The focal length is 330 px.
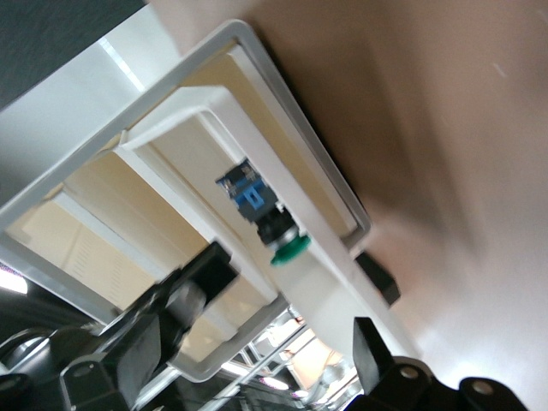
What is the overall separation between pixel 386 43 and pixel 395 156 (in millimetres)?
94

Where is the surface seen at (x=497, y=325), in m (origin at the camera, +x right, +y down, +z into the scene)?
(0.204, 0.108, 0.304)

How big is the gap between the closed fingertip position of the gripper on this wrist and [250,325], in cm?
26.5

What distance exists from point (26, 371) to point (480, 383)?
0.890 ft

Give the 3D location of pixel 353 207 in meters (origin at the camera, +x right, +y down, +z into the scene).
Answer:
(0.091, -0.002, 0.397)

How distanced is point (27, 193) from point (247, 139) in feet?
0.692

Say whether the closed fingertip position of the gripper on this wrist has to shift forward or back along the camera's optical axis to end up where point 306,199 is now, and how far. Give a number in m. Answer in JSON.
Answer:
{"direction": "forward", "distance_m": 0.045}

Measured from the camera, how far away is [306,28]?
0.230 m

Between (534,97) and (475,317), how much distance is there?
0.279m

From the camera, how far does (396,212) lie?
324 mm

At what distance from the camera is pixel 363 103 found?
235 millimetres

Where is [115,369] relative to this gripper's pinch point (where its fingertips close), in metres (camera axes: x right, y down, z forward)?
(-0.046, -0.006, -0.049)

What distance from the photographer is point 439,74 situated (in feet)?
0.516

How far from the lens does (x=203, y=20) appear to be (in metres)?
0.415

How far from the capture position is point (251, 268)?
38.7 cm

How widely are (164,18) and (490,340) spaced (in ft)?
2.242

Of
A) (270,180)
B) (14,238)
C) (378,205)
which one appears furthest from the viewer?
(378,205)

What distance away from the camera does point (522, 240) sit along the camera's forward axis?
18.9 centimetres

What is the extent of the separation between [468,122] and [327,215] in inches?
9.73

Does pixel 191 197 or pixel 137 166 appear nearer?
pixel 137 166

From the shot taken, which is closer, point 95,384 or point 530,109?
point 95,384

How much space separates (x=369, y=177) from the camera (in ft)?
1.051

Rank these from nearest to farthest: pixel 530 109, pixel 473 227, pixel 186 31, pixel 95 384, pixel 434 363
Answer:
pixel 95 384
pixel 530 109
pixel 473 227
pixel 186 31
pixel 434 363

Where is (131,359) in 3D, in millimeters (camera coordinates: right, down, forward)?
(-55, 56, 124)

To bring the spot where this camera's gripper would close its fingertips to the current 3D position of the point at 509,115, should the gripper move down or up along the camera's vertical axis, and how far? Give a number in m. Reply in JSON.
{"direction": "up", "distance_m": 0.102}

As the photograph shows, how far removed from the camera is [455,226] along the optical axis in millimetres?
244
